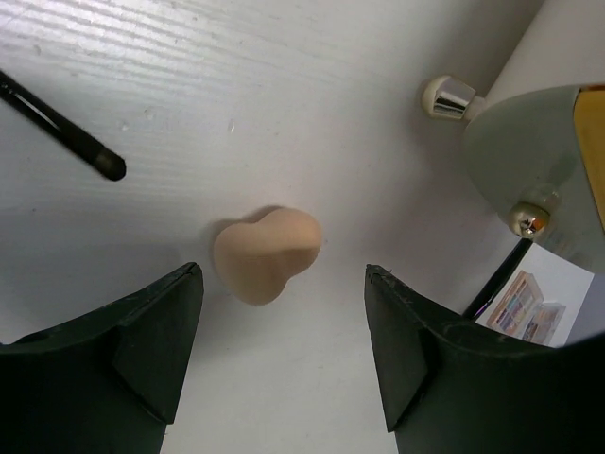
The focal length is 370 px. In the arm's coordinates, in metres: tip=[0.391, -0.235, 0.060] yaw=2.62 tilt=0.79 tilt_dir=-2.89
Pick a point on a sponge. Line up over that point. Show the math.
Sponge: pixel (266, 253)
Going straight down, the gripper lands at: (264, 260)
Offset right in the image ≈ 0.001 m
Offset up in the image ≈ 0.003 m
Image right, in the arm's axes = (cos(yaw), sin(yaw)) = (cos(2.62), sin(2.62)) = (-0.867, 0.498)
Image up, in the arm's axes = (-sin(yaw), cos(yaw)) = (-0.498, -0.867)
Move = offset right × image right + offset up × image up = 0.001 × (-0.867, 0.498) + 0.003 × (-0.498, -0.867) = (-0.002, -0.002) m
Goal = tip + move = (0.391, -0.235) + (-0.002, -0.002) = (0.389, -0.237) m
Length of the move = √((-0.002)² + (-0.002)²) = 0.003 m
Lined up before the move (within 0.02 m)? 0.003 < 0.02, so yes
